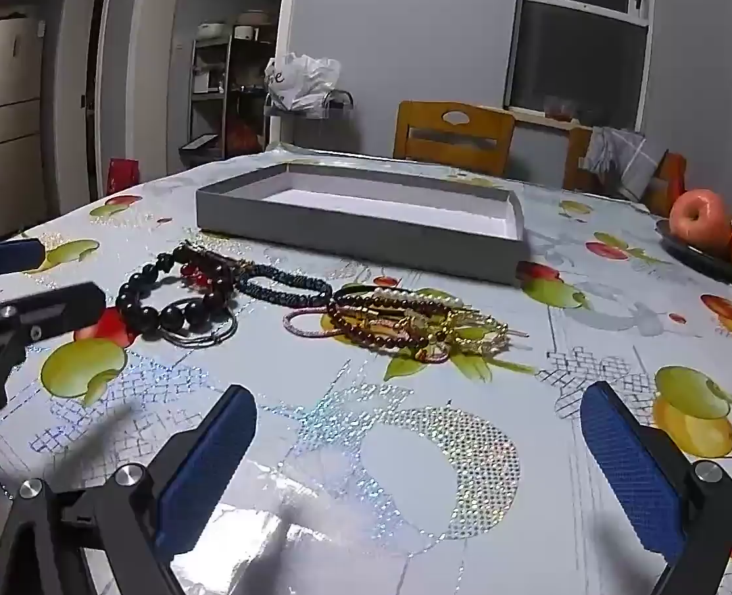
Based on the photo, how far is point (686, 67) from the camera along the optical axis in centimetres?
94.0

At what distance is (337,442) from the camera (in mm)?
154

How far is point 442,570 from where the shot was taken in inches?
4.08

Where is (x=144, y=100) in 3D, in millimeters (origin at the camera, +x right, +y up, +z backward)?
(-1410, 1173, -2015)

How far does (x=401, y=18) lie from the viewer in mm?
1258

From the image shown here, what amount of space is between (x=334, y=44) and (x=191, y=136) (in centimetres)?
156.6

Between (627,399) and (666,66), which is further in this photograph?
(666,66)

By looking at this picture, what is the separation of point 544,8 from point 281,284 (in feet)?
5.06

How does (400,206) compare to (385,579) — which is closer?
(385,579)

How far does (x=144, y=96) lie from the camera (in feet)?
6.56

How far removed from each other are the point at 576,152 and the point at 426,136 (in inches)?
21.25

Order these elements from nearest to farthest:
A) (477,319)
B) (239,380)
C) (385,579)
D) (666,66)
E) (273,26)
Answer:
(385,579) < (239,380) < (477,319) < (666,66) < (273,26)

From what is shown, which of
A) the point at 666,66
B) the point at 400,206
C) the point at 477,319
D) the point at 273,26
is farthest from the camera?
the point at 273,26

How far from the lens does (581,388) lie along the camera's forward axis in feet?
0.61

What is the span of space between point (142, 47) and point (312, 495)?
2656mm

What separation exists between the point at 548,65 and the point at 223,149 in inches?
80.87

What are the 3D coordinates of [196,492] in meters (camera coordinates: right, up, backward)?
(-0.039, -0.043, -0.078)

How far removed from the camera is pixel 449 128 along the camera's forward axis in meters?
1.28

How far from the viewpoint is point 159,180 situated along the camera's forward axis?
1.811ft

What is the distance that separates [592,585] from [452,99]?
1.50m

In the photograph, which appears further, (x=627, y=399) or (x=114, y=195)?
(x=114, y=195)

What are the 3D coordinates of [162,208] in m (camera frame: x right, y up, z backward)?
(-0.243, 0.100, -0.428)

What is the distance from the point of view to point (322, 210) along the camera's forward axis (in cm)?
31.3
